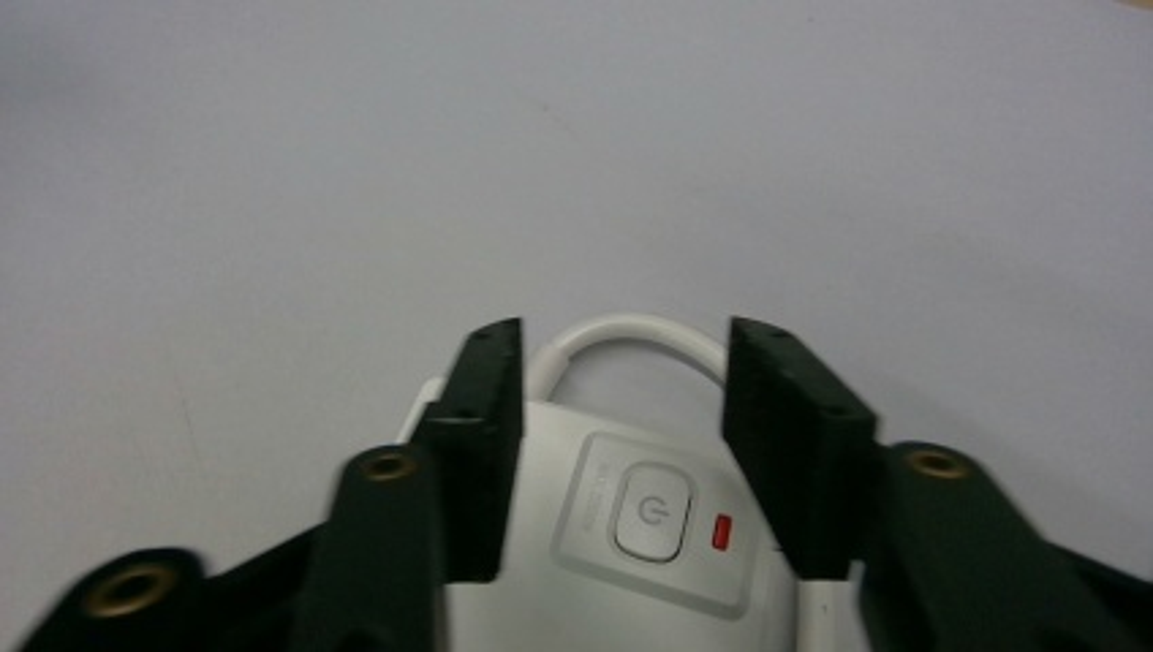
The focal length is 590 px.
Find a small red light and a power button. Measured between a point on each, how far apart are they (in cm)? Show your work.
Small red light: pixel (721, 528), depth ~ 11.3 cm
Power button: pixel (659, 490), depth ~ 11.9 cm
Gap in the image plane ~ 1.3 cm
Depth gap = 11.9 - 11.3 = 0.6 cm
Straight-line distance = sqrt(gap in the image plane**2 + depth gap**2) = sqrt(1.3**2 + 0.6**2) = 1.4 cm
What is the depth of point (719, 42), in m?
0.24
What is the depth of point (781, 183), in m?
0.20
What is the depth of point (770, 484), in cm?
8.4
